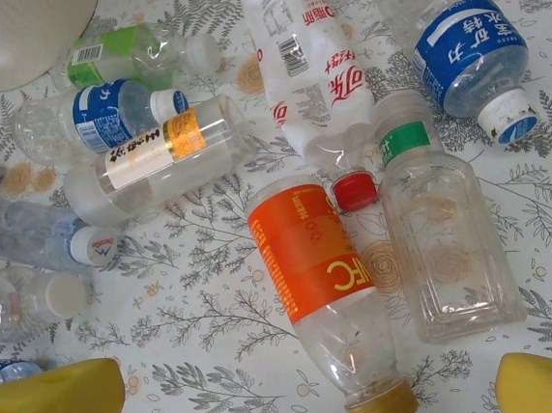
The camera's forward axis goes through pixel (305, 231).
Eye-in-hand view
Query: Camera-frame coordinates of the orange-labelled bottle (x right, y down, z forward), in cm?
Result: (0.7, 2.8, 21.5)
